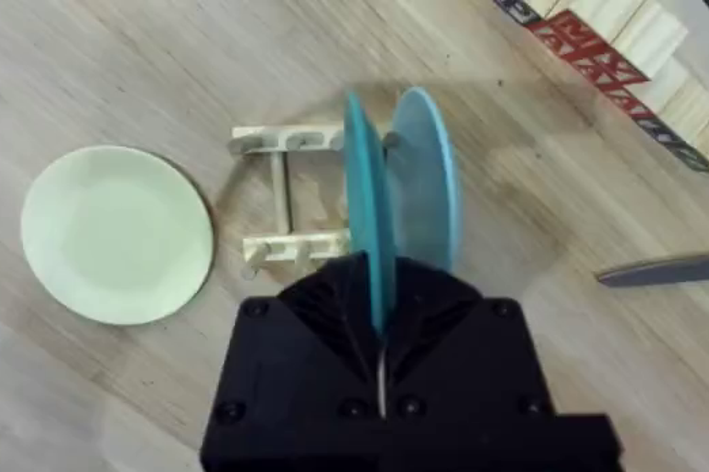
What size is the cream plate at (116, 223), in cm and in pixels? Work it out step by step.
Actual size ≈ 11.5 cm
Opposite edges: (22, 236), (212, 236)
Size in pixels = 212 − 22 = 190 px
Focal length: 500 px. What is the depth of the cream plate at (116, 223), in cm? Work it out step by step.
Distance from the camera = focal length × actual size / size in pixels = 500 × 11.5 / 190 = 30.3 cm
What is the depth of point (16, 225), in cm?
31.2
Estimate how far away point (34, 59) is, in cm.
29.2
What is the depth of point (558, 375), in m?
0.363
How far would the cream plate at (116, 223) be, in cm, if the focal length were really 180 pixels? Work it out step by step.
Distance from the camera = focal length × actual size / size in pixels = 180 × 11.5 / 190 = 10.9 cm
